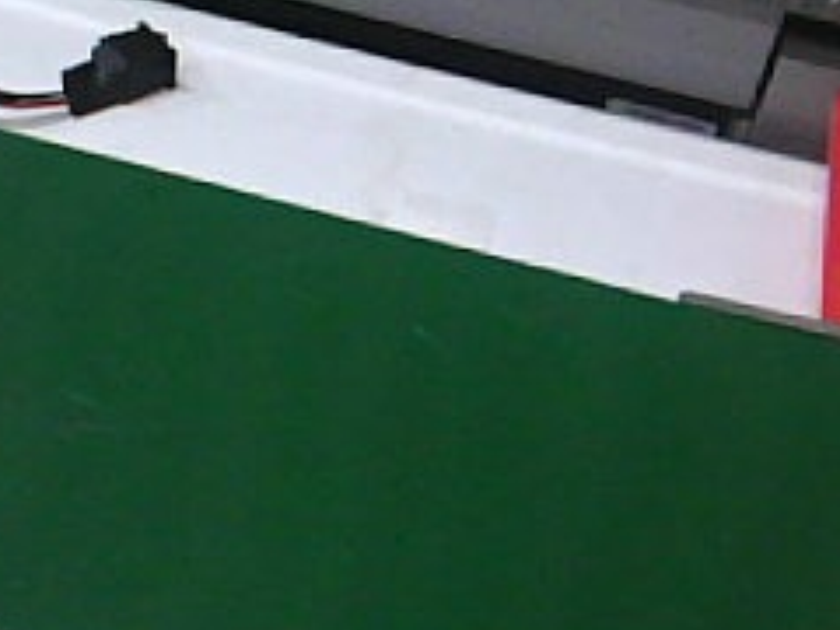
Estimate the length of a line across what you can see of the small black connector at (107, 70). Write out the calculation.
Actual size: about 3.8 cm
Edges: (64, 85), (174, 49)
Size in pixels = sqrt((174 - 64)^2 + (85 - 49)^2) = 116 px
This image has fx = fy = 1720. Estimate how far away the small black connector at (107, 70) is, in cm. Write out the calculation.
Distance = focal length * actual size / size in pixels = 1720 * 3.8 / 116 = 56.3 cm
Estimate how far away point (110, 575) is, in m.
0.35
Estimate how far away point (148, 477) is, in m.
0.37
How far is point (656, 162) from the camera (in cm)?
57.9
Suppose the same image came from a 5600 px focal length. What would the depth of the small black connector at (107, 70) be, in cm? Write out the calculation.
Distance = focal length * actual size / size in pixels = 5600 * 3.8 / 116 = 183.4 cm
